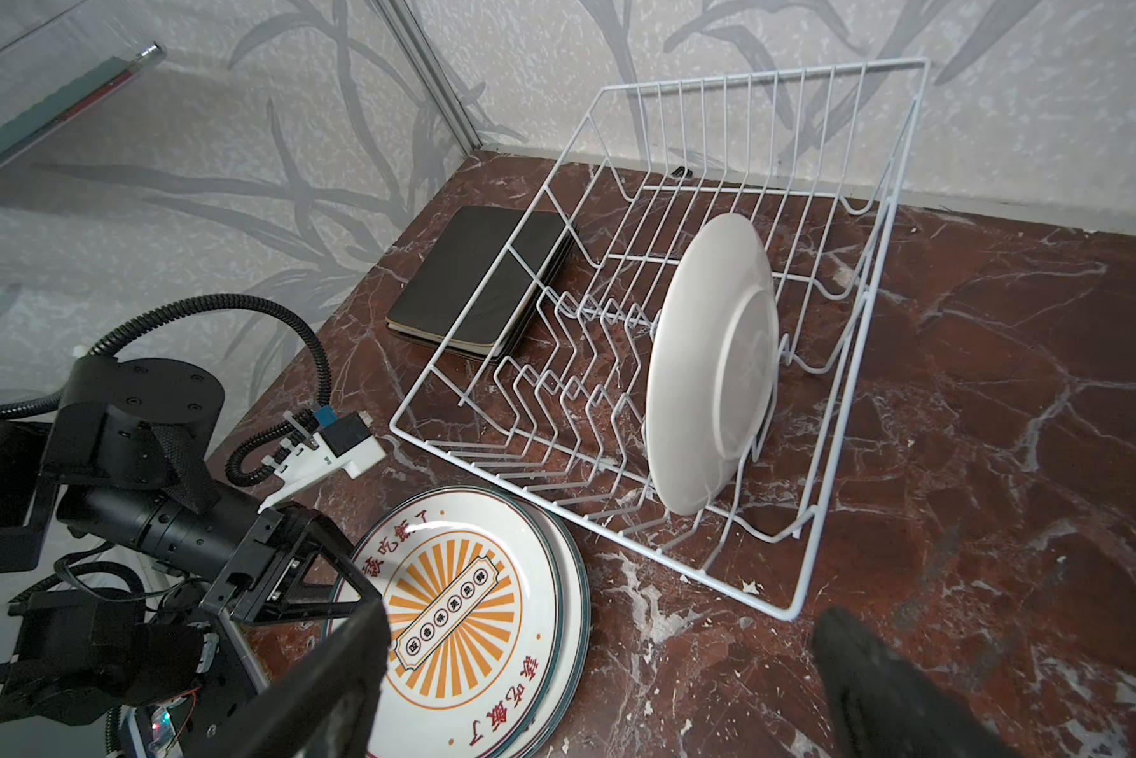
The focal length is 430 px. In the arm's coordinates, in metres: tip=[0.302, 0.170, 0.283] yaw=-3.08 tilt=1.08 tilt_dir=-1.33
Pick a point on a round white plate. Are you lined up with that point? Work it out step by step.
Round white plate: at (719, 326)
Going straight down, the gripper lands at: (712, 662)
Offset right in the image ~ 0.044 m
Offset up in the image ~ 0.154 m
Image right, in the arm's axes = (cos(yaw), sin(yaw)) = (cos(-3.08), sin(-3.08)) = (-0.998, -0.062)
Image up, in the arm's axes = (-sin(yaw), cos(yaw)) = (0.062, -0.998)
Move = offset right * image right + offset up * image up = 0.044 * (-0.998, -0.062) + 0.154 * (0.062, -0.998) = (-0.034, -0.156) m
New position = tip + move = (0.302, 0.170) + (-0.034, -0.156) = (0.268, 0.014) m
Length of the move = sqrt((-0.034)**2 + (-0.156)**2) = 0.160 m
Lined up (within 0.02 m)? 0.160 >= 0.02, so no
